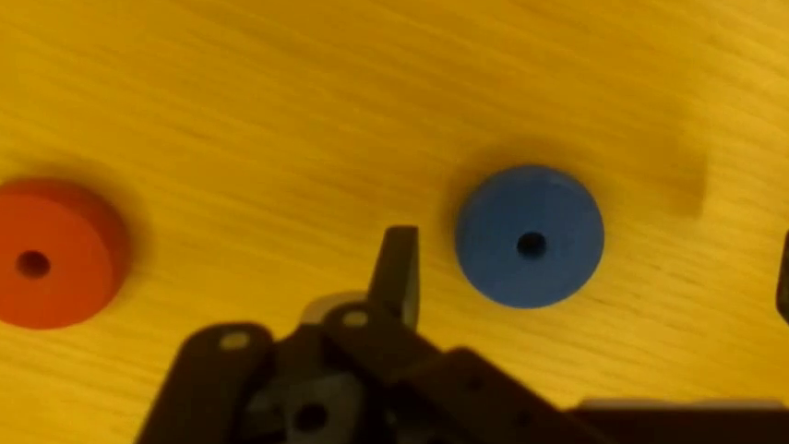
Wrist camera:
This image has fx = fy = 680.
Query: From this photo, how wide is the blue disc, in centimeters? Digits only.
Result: 3.8
